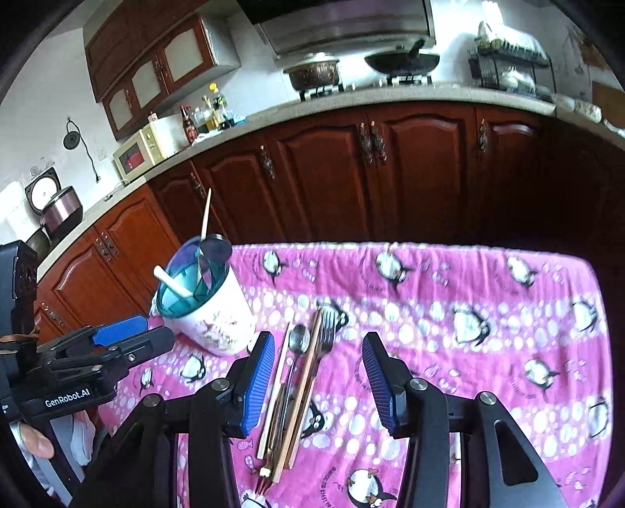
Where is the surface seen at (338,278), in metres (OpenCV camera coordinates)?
(0.034, 0.001, 0.345)

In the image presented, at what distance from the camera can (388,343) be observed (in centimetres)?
27.9

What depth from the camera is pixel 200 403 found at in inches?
2.64

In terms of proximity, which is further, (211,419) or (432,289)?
(432,289)

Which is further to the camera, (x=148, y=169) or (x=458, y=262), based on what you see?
(x=148, y=169)

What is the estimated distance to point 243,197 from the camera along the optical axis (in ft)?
3.382

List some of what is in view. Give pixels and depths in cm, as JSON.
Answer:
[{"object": "holder cup", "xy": [206, 305], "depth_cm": 25.9}]

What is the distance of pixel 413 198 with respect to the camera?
0.850 meters

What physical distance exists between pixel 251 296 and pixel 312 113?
684 mm

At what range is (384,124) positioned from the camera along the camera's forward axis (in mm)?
683

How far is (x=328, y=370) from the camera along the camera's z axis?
27.5cm

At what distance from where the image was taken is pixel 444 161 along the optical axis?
71.0 cm

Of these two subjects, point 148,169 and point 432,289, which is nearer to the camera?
point 432,289

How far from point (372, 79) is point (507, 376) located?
1.389 meters

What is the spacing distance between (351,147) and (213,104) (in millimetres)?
745

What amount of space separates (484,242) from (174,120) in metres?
1.919

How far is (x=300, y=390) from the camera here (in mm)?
256

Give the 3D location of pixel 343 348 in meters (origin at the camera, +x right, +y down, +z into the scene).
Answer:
(0.037, 0.088, 0.293)
